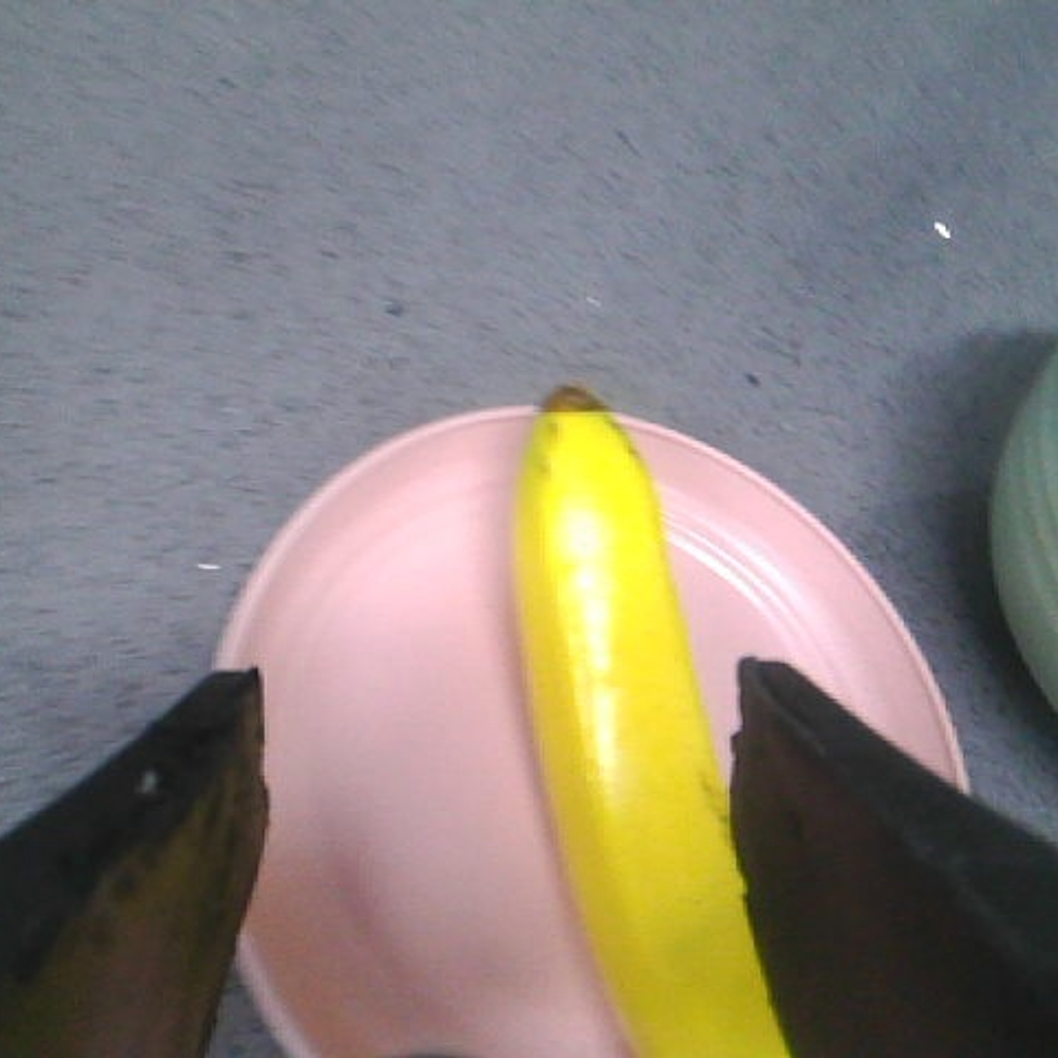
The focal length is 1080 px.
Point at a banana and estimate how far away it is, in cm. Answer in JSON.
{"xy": [638, 794], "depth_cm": 23.4}
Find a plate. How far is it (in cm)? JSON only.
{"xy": [406, 926], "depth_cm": 24.8}
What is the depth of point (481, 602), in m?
0.29
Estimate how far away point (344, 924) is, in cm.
24.1
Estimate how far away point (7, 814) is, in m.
0.24
